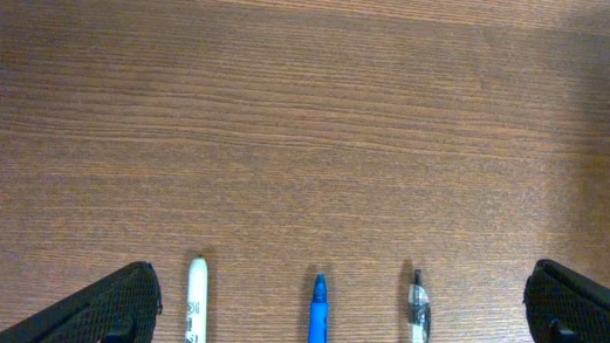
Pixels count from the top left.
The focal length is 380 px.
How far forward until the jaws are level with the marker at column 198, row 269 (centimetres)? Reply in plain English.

The forward distance from the fingertips along the gripper's axis to the marker at column 198, row 269 is 10.4 centimeters.

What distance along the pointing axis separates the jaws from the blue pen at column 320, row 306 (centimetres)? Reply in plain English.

Depth-wise, along the approach, the blue pen at column 320, row 306 lies in front of the fingers by 9.4 centimeters.

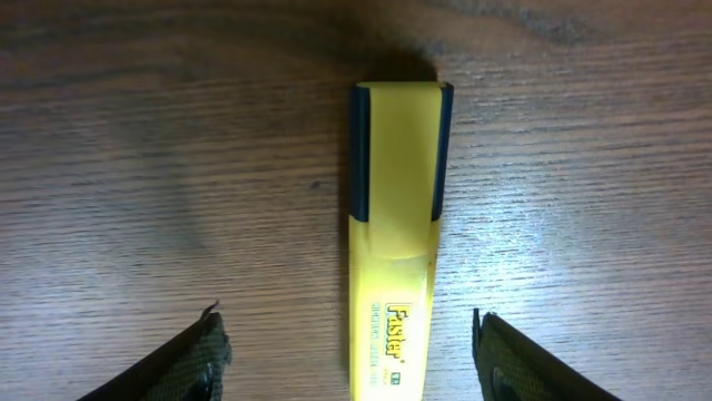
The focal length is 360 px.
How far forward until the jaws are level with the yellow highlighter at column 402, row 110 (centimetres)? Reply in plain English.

The forward distance from the fingertips along the gripper's axis to the yellow highlighter at column 402, row 110 is 0.9 centimeters.

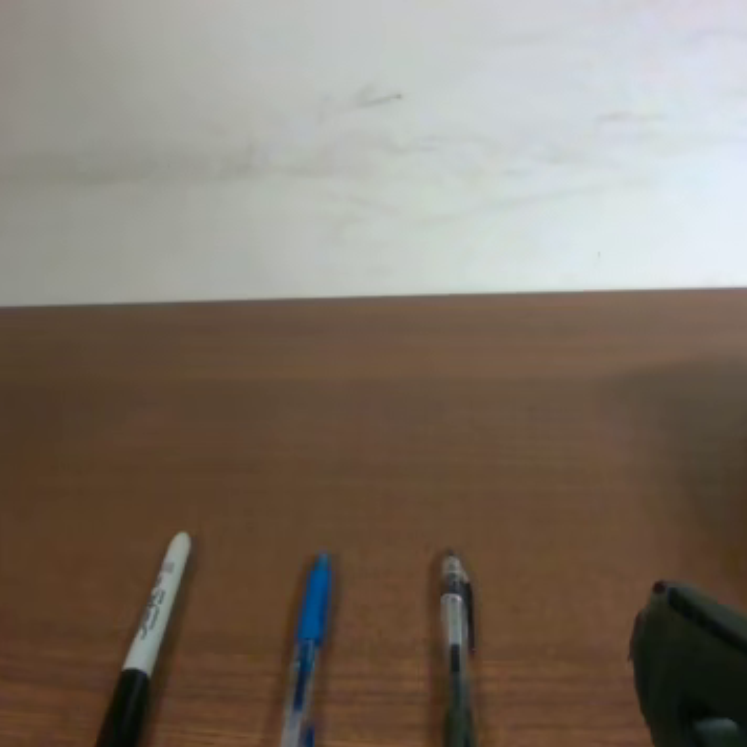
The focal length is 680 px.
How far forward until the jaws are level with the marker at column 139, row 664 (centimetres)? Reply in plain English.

The forward distance from the fingertips along the gripper's axis to the marker at column 139, row 664 is 13.3 centimeters.

